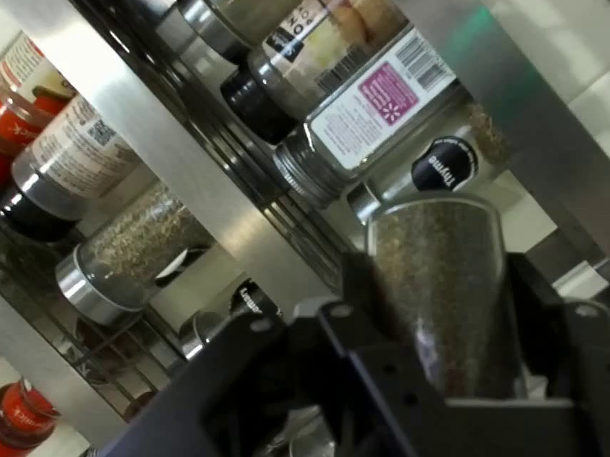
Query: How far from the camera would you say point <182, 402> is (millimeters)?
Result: Somewhere near 94 mm.
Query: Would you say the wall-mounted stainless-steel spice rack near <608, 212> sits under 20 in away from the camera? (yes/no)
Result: yes
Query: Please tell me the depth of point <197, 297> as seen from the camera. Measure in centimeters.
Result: 34.2 cm or so.
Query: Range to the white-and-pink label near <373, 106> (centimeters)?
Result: The camera is 24.5 cm from the white-and-pink label near <373, 106>.
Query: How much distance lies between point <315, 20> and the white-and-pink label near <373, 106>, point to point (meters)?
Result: Looks like 0.049 m.
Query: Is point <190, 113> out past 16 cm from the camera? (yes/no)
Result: yes
